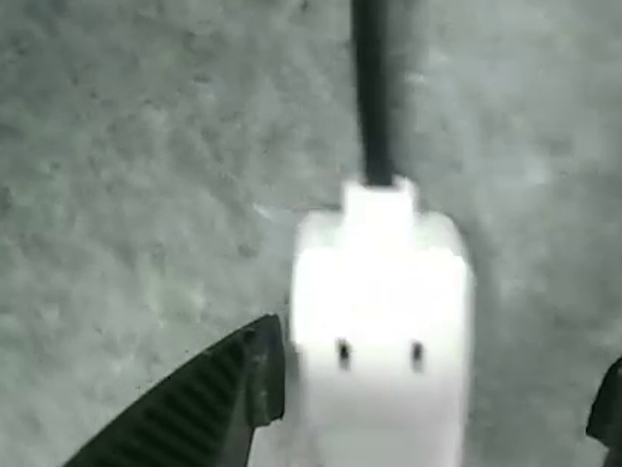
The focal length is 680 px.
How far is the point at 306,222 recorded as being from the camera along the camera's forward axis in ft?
0.39

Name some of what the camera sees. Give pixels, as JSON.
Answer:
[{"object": "black cord", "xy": [371, 21]}]

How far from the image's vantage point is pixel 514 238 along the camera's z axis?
12.0 centimetres

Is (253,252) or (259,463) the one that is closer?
(253,252)

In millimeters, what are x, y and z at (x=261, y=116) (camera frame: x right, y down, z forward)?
(-8, -20, 114)

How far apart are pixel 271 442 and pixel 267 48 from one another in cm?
8.1

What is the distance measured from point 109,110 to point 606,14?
3.21 inches

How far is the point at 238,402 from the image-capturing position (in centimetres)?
10.7

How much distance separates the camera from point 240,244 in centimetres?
12.4

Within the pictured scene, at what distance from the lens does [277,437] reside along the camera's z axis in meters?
0.14

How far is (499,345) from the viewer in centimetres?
13.0

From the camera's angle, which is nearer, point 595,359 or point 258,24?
point 258,24

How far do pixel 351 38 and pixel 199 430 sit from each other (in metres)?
0.06

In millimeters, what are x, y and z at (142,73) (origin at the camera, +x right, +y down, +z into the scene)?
(-27, -26, 112)

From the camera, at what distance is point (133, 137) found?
117mm

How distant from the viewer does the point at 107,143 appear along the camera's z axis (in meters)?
0.12

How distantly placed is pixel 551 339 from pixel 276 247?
5.6 cm

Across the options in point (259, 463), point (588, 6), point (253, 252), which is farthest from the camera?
point (259, 463)
